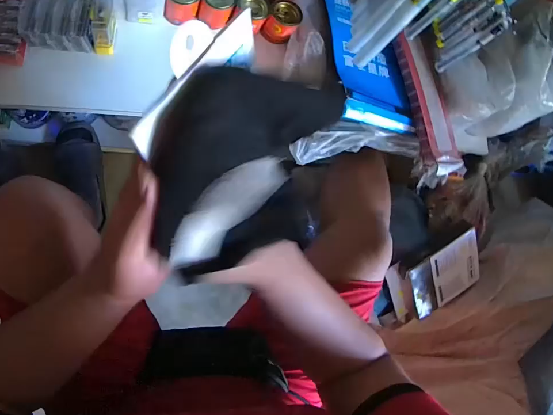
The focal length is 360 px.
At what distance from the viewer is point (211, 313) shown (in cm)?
86.4

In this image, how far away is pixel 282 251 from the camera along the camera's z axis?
0.331 meters

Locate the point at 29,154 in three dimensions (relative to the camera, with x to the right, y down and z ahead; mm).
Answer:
(-542, -107, 642)

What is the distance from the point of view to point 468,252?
0.718 m

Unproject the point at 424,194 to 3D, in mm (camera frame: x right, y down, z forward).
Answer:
(364, -23, 814)

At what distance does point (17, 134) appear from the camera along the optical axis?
0.641m

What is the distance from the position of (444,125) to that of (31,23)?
0.734 metres

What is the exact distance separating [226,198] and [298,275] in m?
0.158

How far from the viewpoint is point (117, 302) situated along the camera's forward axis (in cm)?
24.6

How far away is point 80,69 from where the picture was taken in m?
0.473

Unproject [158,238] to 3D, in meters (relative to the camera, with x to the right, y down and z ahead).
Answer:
(-0.075, 0.021, 0.219)

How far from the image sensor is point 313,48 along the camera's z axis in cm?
55.4

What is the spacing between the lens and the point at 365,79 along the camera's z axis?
22.28 inches

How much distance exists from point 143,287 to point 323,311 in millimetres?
186

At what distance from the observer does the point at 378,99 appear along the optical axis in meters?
0.575

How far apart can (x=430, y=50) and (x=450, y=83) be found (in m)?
0.081
